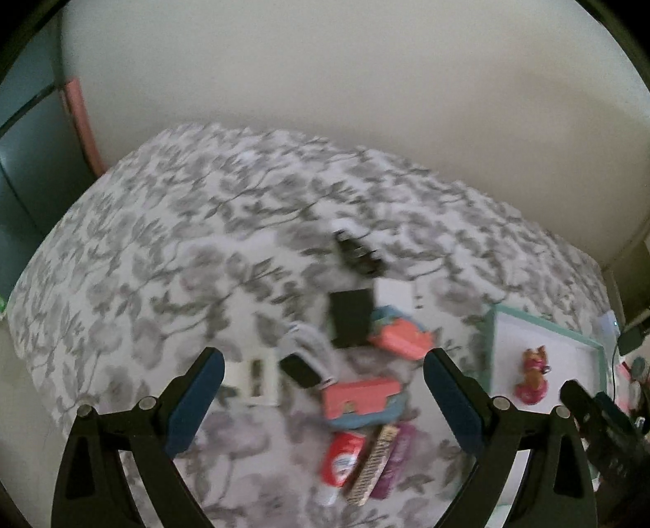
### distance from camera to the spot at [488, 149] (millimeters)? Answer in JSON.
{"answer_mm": 400}

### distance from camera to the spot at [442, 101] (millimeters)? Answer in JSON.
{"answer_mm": 376}

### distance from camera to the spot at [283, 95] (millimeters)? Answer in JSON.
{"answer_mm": 478}

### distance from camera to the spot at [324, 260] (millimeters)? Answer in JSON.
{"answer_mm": 303}

